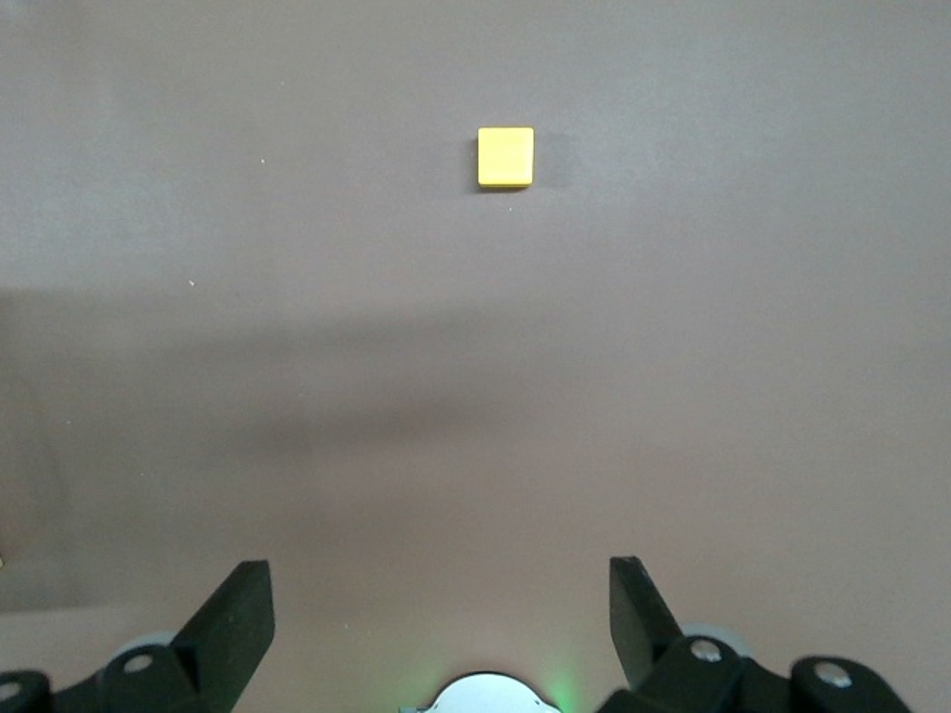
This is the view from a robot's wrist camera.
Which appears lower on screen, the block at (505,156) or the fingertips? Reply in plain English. The fingertips are lower in the 2D image.
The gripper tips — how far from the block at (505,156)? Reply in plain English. The distance from the fingertips to the block at (505,156) is 444mm.
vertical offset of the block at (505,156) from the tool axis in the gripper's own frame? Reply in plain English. The TCP, moving up or down in the tool frame to center on the block at (505,156), needs to go 203mm up.
